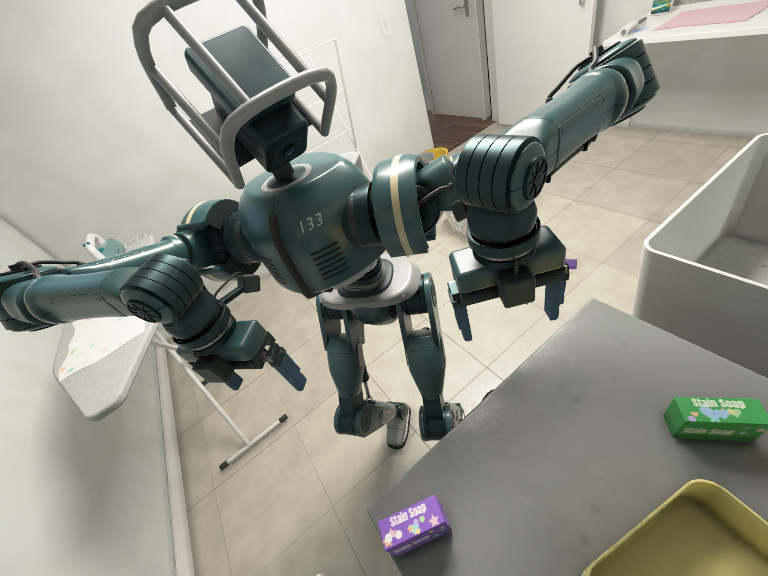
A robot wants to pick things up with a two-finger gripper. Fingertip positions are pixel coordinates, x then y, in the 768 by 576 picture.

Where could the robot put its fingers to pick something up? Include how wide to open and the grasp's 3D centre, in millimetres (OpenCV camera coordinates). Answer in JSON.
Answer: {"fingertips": [[409, 504], [423, 550]], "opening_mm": 57, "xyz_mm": [46, 344, 468]}

